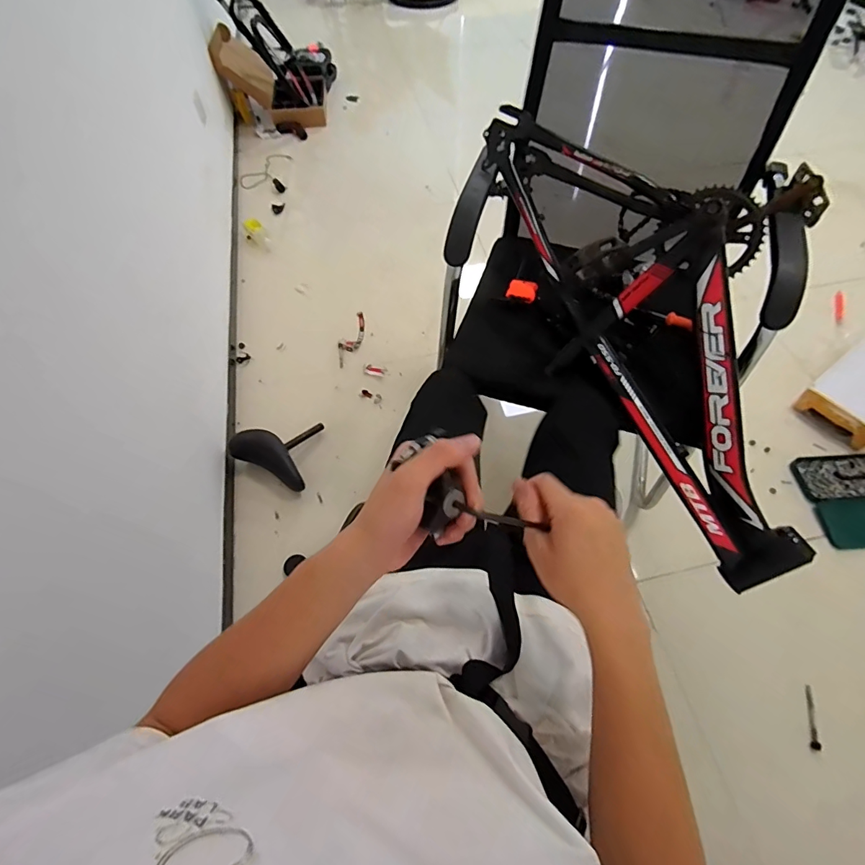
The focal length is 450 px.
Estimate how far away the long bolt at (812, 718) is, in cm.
91.7
